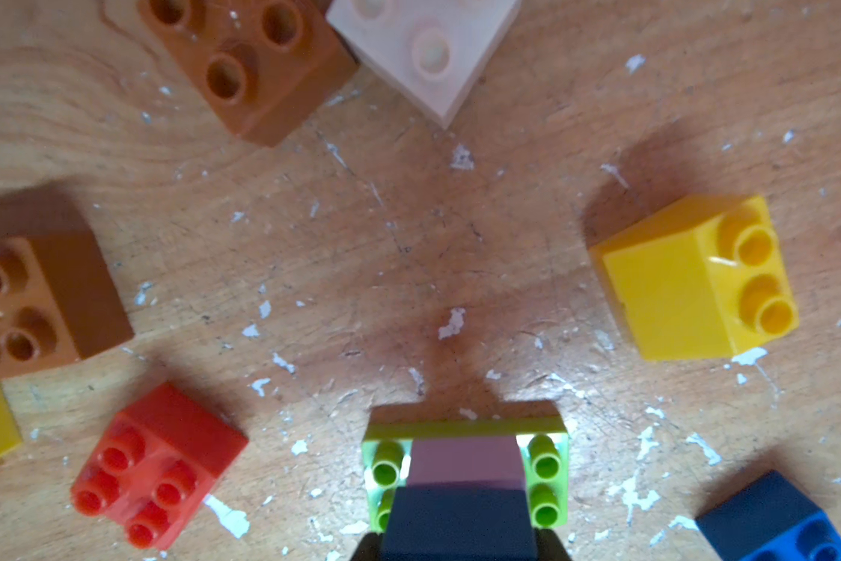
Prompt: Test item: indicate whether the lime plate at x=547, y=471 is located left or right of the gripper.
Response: Right

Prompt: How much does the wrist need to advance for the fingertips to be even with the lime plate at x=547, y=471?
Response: Roughly 2.7 cm

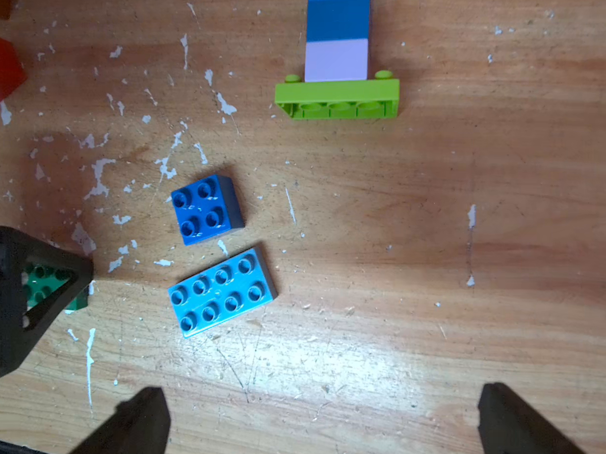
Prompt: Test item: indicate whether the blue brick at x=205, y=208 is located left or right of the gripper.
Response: Left

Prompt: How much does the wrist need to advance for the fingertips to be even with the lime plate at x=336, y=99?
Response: Roughly 11.2 cm

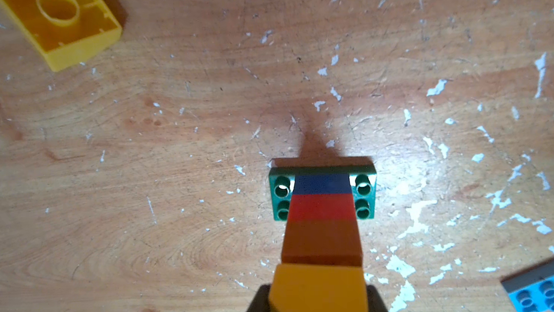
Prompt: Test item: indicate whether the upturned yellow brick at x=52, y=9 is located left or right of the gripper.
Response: Left

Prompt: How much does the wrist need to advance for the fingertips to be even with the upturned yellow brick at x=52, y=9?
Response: Roughly 6.3 cm

